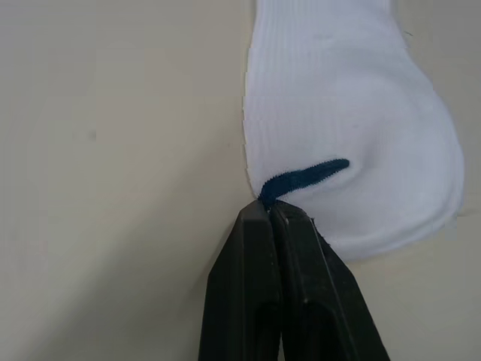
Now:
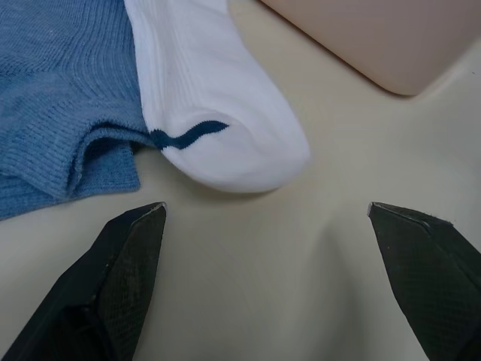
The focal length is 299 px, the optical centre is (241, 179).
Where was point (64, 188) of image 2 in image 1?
out of view
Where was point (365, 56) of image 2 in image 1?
out of view
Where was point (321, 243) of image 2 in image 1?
out of view
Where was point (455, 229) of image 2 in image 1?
on the gripper
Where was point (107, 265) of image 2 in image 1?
on the gripper
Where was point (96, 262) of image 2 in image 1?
on the gripper
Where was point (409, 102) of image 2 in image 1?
out of view
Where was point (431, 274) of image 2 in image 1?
on the gripper
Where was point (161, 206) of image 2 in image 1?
on the gripper
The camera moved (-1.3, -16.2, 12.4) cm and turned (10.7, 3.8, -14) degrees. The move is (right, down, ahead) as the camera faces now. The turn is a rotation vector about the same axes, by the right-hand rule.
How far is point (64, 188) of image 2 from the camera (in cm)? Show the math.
Match in image 1: out of view, so can't triangulate
Estimated depth ≈ 10.0 cm
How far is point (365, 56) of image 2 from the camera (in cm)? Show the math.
Match in image 1: out of view, so can't triangulate
Estimated depth ≈ 19.8 cm
